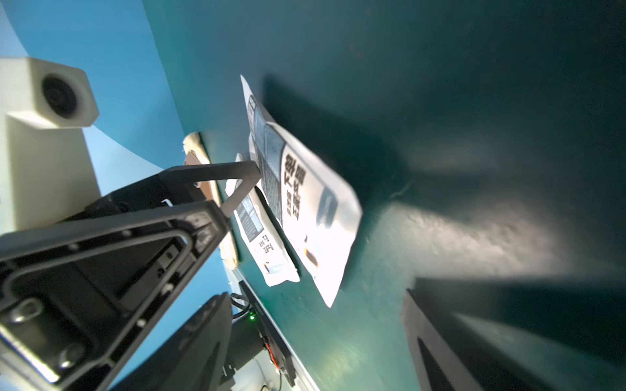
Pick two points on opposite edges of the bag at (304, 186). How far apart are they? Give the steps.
Physical size ≈ 13.6 cm
Endpoints: (240, 76), (347, 261)
Size in pixels = √((347 − 240)² + (261 − 76)²) = 214 px
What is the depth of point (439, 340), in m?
0.072
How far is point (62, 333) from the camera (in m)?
0.072
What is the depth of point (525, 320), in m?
0.064
